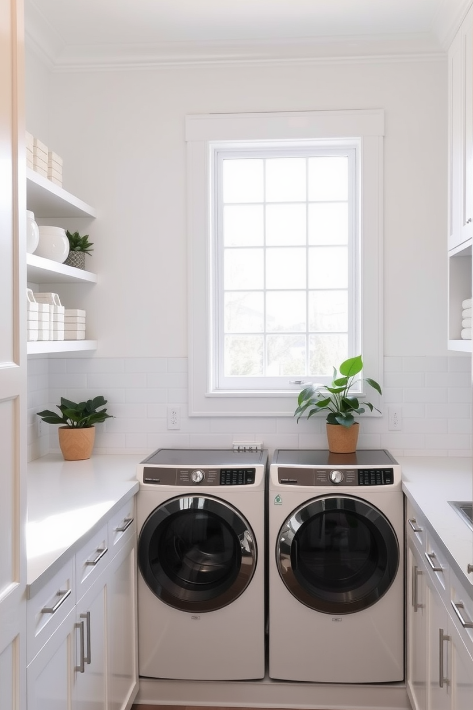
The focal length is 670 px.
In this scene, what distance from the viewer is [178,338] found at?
3.33 metres

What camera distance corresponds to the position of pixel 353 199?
3365mm

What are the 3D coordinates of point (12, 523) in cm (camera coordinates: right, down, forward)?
(-50, 37, 149)

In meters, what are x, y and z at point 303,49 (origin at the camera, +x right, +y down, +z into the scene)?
(0.32, -1.47, 3.19)

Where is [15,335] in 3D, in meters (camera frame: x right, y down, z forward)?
(-0.49, -0.04, 1.49)

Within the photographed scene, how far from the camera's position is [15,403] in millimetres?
1502

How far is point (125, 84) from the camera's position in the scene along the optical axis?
10.9 feet

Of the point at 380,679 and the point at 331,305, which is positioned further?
the point at 331,305

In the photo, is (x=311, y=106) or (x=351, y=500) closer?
(x=351, y=500)

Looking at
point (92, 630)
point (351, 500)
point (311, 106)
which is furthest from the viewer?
point (311, 106)

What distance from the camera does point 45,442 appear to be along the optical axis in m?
3.34

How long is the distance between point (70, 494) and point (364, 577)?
4.03 feet

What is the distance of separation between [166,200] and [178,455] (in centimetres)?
125

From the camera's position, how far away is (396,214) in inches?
127

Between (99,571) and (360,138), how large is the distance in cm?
228

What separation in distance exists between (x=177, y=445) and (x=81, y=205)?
1.23 metres

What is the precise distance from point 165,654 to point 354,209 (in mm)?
2245

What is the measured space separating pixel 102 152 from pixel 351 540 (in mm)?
2185

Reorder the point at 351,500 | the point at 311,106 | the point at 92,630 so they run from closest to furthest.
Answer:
the point at 92,630, the point at 351,500, the point at 311,106

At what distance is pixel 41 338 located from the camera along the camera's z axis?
2.68m

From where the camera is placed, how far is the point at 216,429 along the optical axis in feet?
10.9

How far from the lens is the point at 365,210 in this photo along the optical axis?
322 cm

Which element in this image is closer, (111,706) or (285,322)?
(111,706)
